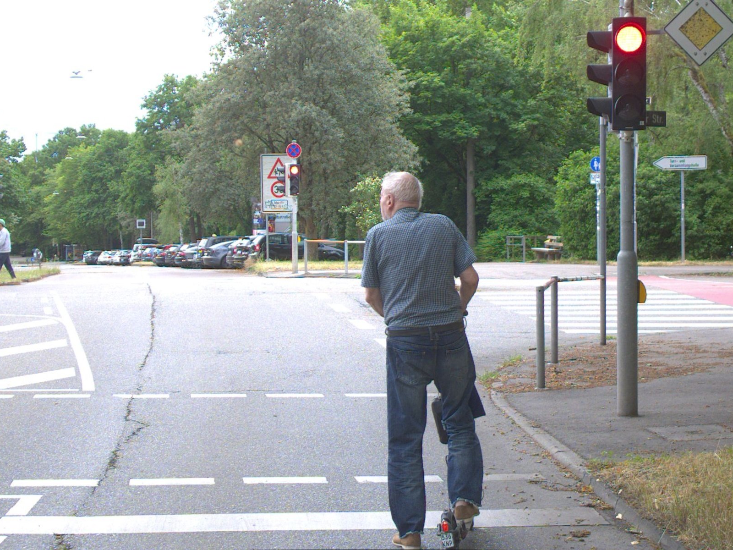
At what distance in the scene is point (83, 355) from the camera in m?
18.2

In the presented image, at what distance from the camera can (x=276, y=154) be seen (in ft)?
176

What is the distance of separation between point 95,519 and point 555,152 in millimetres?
55085

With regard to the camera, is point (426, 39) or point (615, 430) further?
point (426, 39)

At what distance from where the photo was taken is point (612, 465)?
10.1 metres

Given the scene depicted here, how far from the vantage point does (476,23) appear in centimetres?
6125

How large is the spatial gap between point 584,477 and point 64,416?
16.2 feet

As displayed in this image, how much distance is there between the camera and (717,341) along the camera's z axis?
67.5ft

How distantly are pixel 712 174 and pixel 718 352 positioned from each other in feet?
87.5

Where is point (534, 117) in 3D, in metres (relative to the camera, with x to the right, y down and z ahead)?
(6.57, -6.11, 61.44)

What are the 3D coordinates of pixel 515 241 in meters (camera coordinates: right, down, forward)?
(5.61, -1.26, 59.30)

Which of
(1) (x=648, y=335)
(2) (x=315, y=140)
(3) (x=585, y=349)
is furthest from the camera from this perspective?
(2) (x=315, y=140)

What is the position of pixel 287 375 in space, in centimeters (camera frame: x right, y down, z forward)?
(-82, 104, 1634)

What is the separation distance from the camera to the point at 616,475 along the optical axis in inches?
375

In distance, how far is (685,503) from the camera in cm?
805

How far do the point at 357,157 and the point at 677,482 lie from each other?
4854cm

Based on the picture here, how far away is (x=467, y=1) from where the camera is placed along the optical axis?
7234cm

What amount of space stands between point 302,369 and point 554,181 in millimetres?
44178

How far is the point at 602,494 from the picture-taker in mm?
9198

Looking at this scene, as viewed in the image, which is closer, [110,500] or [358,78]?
[110,500]

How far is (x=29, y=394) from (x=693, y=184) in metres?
32.2

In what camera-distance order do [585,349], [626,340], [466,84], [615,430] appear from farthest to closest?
[466,84] > [626,340] > [585,349] > [615,430]

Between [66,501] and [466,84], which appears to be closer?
[66,501]
